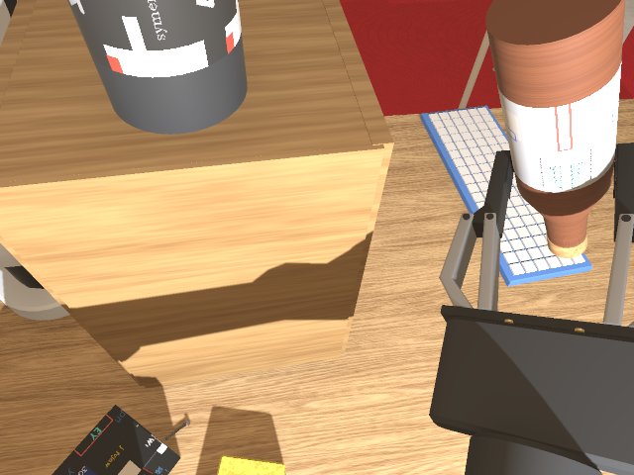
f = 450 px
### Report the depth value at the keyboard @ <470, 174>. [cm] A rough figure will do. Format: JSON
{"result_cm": 73}

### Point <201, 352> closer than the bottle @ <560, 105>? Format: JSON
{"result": false}

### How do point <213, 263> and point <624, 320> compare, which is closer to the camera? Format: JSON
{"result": "point <213, 263>"}

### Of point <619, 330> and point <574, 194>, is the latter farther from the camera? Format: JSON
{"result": true}

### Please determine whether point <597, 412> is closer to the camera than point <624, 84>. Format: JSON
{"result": true}

